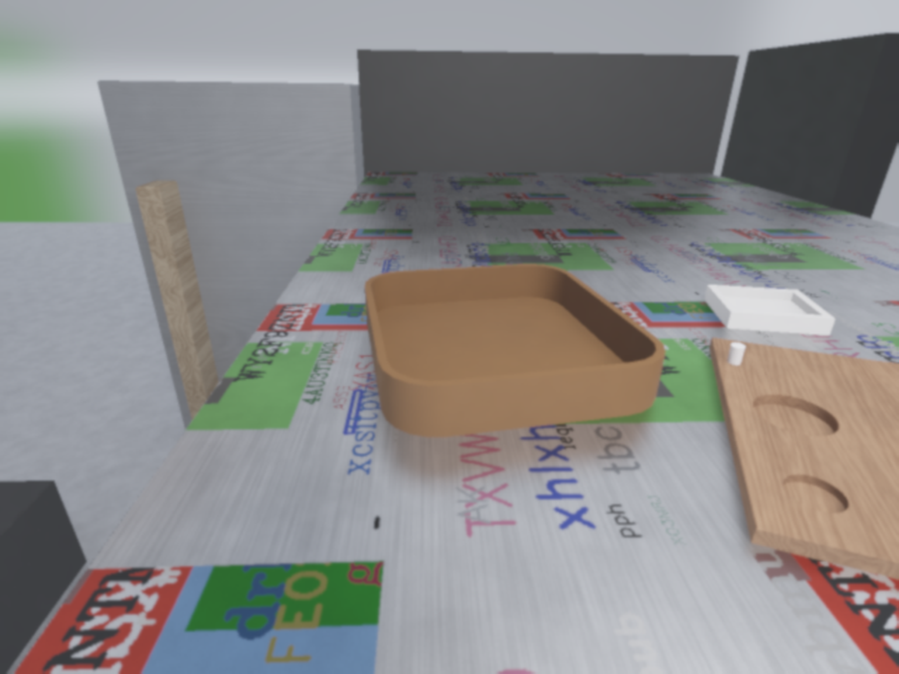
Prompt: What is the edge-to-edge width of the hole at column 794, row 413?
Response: ~1.6 in

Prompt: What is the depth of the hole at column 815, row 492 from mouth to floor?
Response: ~0.2 in

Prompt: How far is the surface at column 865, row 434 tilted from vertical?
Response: ~90 deg

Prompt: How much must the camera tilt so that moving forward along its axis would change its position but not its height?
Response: ~25 deg

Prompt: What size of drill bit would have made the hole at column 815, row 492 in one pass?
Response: ~1.0 in

